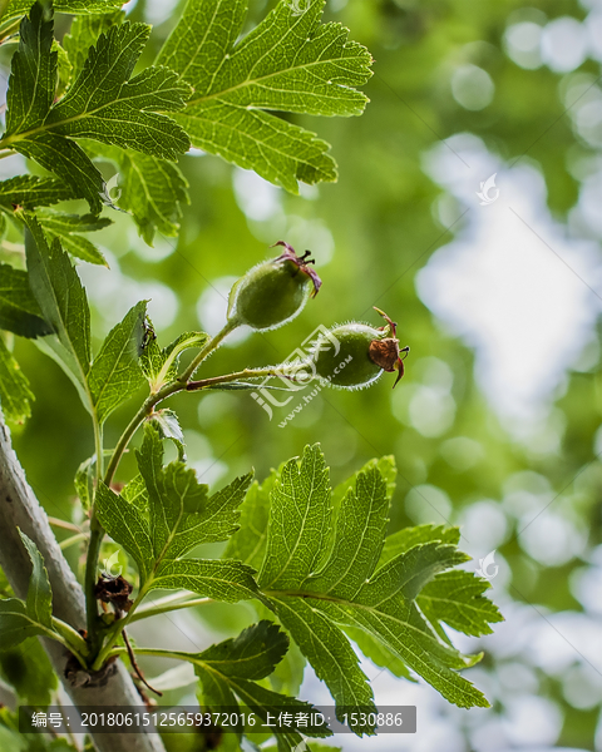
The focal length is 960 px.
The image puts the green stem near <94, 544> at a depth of 14.0 cm.
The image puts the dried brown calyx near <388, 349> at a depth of 14.4 cm.
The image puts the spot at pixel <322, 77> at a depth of 14.9 cm.
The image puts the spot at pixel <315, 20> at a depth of 14.8 cm.
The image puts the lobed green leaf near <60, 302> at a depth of 13.5 cm.
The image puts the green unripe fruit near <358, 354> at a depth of 14.3 cm.
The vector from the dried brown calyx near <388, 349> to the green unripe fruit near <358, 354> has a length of 0.5 cm.
